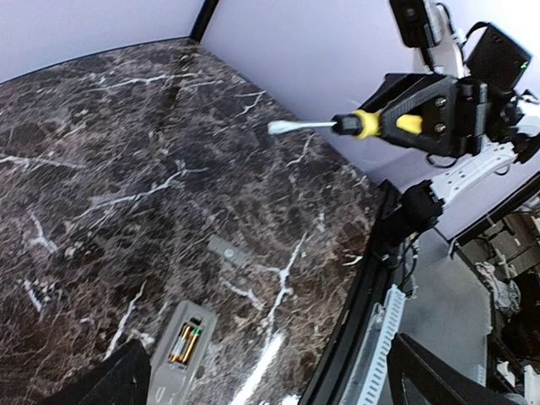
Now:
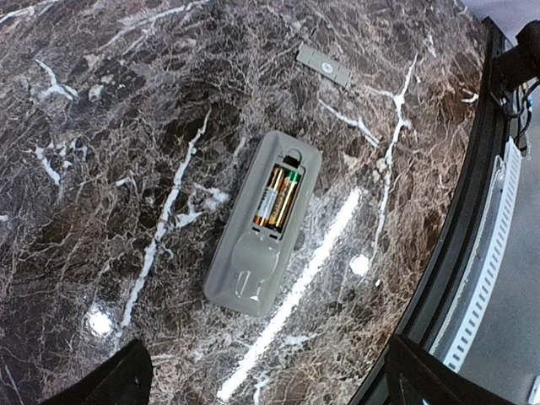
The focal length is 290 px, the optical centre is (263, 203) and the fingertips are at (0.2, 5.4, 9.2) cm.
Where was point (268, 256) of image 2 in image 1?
[177, 379]
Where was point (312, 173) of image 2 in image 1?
[209, 329]
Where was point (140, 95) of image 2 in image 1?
[100, 262]
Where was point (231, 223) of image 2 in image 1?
[155, 357]
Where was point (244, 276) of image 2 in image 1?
[161, 389]
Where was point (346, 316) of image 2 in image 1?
out of view
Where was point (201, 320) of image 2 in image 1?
out of view
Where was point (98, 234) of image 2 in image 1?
[65, 350]
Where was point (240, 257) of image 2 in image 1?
[159, 378]
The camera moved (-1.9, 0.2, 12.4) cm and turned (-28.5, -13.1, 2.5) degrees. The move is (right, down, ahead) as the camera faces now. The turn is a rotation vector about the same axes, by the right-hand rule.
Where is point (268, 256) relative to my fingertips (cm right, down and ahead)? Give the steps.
In image 1: (177, 379)
Lens distortion: too large to triangulate
Depth by eye ≈ 18.8 cm
Right of the camera = (x − centre x) × depth ÷ focal length = (268 − 263) × 18.8 ÷ 290 = 0.3 cm
Down from the camera = (y − centre y) × depth ÷ focal length = (256 − 203) × 18.8 ÷ 290 = 3.4 cm
Offset = (right, down, depth) − fingertips = (0.3, 3.4, 18.8) − (0.2, 5.4, 9.2) = (0.1, -2.0, 9.6) cm
Between the fingers? no
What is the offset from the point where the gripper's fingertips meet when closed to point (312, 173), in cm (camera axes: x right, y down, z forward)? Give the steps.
In image 1: (209, 329)
Lens distortion: too large to triangulate
Depth by eye ≈ 21.1 cm
Right of the camera = (x − centre x) × depth ÷ focal length = (312 − 263) × 21.1 ÷ 290 = 3.6 cm
Down from the camera = (y − centre y) × depth ÷ focal length = (173 − 203) × 21.1 ÷ 290 = -2.2 cm
Offset = (right, down, depth) − fingertips = (3.6, -2.2, 21.1) − (0.2, 5.4, 9.2) = (3.4, -7.6, 11.9) cm
Between the fingers? no
